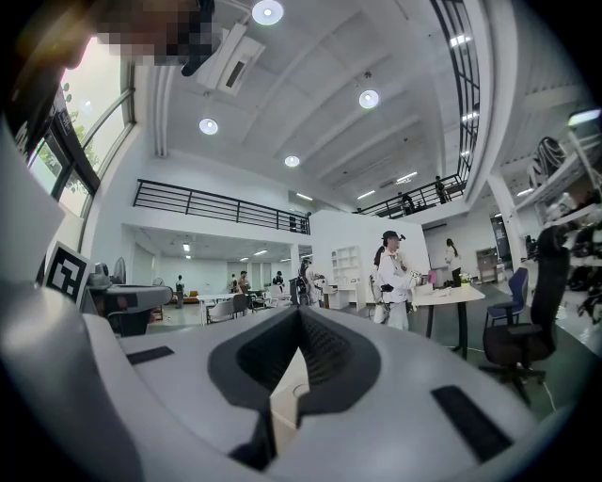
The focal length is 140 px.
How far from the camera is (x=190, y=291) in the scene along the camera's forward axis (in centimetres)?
572.6

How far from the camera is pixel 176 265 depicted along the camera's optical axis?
18.240 feet

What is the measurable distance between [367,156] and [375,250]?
4.328 m

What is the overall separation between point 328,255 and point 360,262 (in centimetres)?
123.0

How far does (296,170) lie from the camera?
6.339m

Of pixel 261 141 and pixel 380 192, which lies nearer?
pixel 261 141

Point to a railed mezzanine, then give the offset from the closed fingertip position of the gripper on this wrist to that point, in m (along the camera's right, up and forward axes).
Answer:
(217,205), offset (-2.589, 1.050, 3.859)

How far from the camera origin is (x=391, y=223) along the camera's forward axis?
3.565 meters

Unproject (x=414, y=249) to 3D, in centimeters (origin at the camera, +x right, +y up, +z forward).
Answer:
(292.4, -29.3, 306.9)

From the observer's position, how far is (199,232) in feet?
10.732

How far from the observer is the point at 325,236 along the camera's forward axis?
5.216 m

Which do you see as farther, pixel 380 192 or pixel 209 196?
pixel 380 192

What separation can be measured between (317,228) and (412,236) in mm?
3381

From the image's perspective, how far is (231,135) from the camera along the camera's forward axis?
4.096 meters

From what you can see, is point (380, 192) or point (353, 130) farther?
point (380, 192)

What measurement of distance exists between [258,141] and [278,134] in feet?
2.819

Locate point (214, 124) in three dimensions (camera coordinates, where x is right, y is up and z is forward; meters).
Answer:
(-2.238, 2.935, 2.733)

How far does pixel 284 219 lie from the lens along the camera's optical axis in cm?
575.6
